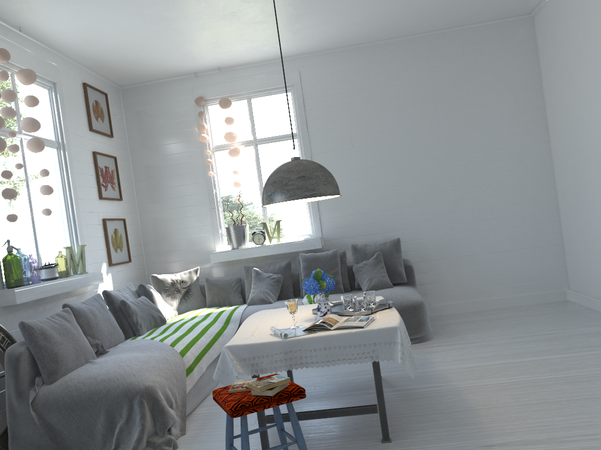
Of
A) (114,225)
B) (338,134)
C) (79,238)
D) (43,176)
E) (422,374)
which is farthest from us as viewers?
(338,134)

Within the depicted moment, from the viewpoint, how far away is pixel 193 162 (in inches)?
282

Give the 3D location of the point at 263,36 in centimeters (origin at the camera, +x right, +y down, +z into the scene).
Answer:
(-43, -233, 610)

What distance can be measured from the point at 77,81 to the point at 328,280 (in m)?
4.22

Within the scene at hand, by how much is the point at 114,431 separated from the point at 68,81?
13.4 feet

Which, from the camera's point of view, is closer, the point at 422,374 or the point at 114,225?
the point at 422,374

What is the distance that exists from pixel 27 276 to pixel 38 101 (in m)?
9.74

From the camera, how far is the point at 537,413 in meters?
3.34

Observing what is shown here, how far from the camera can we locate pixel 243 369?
3.24 m

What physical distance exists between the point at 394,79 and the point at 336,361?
4720mm

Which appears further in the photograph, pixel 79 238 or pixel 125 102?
pixel 125 102

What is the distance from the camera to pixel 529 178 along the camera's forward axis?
670cm

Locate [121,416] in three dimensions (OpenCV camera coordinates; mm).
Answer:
(-1240, 1264, 3600)

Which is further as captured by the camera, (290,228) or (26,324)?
(290,228)

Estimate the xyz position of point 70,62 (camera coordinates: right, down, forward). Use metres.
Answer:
(-2.66, -1.99, 6.00)

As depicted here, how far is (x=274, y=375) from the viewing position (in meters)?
3.06

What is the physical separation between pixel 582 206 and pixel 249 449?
4.99m

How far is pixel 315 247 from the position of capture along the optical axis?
265 inches

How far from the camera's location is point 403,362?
3.04 meters

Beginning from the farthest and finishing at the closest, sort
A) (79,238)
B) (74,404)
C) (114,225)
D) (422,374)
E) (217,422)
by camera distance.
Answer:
(114,225), (79,238), (422,374), (217,422), (74,404)

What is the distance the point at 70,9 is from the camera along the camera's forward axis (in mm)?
4791

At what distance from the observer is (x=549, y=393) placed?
12.0 ft

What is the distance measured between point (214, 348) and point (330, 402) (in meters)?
1.51
